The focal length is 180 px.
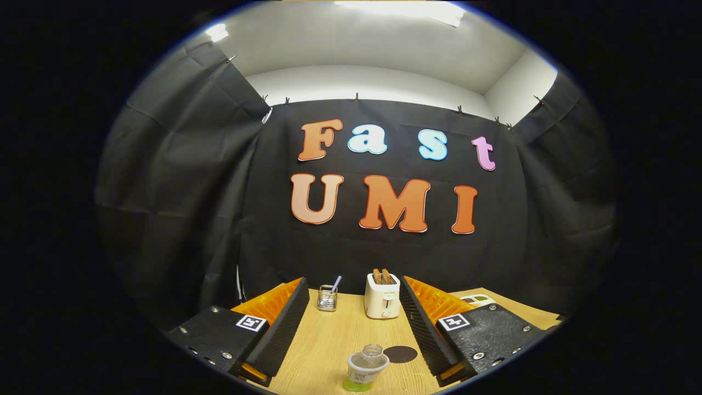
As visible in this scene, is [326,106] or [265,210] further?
[326,106]

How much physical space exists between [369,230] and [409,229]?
19.9 cm

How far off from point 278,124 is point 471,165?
130.0 cm

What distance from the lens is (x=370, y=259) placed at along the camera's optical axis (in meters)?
0.827

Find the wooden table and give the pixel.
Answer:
[329,340]

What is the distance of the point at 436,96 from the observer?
1.423 metres

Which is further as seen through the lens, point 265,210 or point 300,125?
point 300,125

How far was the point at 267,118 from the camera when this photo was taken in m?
1.089

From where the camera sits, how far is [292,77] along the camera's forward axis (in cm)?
153.2

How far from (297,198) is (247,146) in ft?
1.768

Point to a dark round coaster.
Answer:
[400,354]

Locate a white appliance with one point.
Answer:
(478, 300)

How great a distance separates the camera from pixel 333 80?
1.484 metres

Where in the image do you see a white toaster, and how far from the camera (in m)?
(382, 296), 0.510 m

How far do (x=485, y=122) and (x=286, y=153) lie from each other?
1.532m

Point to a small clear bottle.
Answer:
[366,366]

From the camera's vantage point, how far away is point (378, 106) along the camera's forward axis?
3.521 feet

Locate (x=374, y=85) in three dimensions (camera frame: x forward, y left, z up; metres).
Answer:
(1.473, -0.193, 1.430)

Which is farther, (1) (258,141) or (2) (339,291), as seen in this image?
(1) (258,141)

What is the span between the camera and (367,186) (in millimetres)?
907

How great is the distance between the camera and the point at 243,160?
2.981 ft

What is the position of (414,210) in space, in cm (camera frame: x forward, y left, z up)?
(85.7, -29.3, -3.5)

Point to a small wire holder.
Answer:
[327,298]
